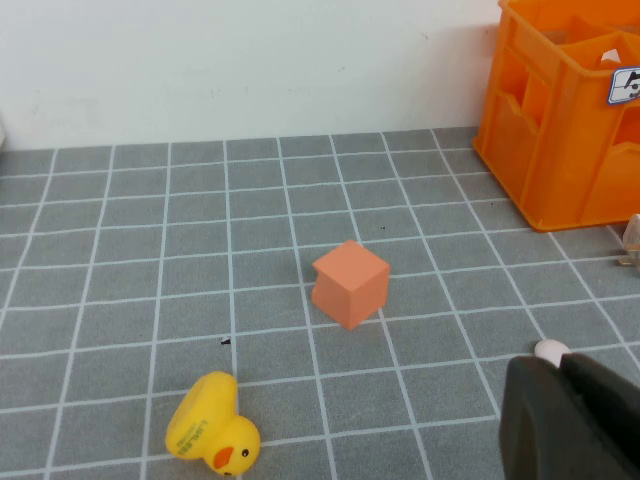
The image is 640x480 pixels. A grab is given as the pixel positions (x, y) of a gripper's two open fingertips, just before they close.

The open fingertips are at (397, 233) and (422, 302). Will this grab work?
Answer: No

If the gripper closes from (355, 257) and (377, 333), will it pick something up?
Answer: Yes

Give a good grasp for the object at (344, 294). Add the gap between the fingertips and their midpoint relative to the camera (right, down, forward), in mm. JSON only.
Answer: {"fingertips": [[311, 277], [390, 313]], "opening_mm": 62, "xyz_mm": [23, 31, 407]}

